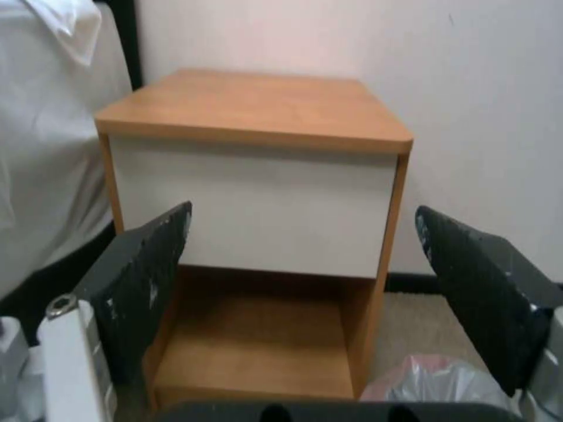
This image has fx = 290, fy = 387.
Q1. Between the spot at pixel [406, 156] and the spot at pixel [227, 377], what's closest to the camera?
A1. spot at pixel [406, 156]

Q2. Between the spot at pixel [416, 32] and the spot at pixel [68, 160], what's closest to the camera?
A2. spot at pixel [68, 160]

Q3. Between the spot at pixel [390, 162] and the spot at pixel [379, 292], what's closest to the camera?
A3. spot at pixel [390, 162]

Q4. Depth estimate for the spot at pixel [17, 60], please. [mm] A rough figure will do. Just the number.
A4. 323

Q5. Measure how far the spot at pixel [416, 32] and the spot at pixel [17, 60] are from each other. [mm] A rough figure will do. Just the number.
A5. 660

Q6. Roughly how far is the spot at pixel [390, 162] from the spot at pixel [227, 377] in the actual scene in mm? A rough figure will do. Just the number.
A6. 410

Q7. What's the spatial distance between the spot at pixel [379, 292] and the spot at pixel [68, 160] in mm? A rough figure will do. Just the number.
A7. 458

